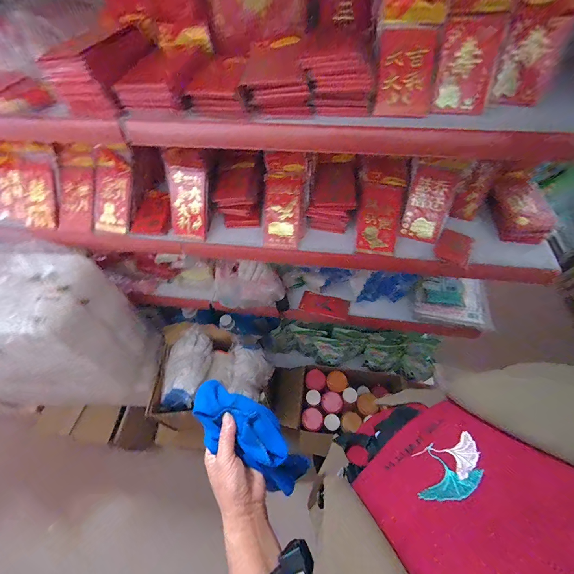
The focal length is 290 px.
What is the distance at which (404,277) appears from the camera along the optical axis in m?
0.820

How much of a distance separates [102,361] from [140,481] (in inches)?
24.43

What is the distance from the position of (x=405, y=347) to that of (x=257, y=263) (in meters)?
0.667

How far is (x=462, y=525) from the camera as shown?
22.1 cm

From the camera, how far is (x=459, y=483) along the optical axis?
0.765 feet

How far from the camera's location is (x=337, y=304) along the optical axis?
0.968 meters

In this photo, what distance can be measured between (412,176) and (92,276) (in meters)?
0.832

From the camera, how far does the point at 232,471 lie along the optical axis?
0.365m

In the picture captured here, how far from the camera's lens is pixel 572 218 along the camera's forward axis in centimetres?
76.9

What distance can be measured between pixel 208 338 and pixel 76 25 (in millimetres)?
767

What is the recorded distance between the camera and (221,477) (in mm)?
364

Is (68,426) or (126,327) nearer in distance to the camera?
(126,327)

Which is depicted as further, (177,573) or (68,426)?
(68,426)

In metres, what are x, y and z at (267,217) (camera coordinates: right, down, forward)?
(-0.048, -0.174, 0.712)

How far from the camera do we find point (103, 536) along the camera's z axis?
3.379 feet

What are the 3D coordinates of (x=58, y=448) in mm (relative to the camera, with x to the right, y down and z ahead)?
(-893, 630, 1116)

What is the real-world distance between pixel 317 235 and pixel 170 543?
120.6cm

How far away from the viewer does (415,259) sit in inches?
26.53

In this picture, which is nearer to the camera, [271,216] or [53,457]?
[271,216]

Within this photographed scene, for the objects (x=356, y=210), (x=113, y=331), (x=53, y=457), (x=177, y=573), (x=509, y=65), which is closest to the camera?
(x=509, y=65)

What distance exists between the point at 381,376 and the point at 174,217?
102.7 cm

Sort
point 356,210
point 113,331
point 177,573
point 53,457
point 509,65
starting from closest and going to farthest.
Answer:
point 509,65 → point 356,210 → point 113,331 → point 177,573 → point 53,457

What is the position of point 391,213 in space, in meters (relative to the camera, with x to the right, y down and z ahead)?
(0.249, -0.176, 0.682)
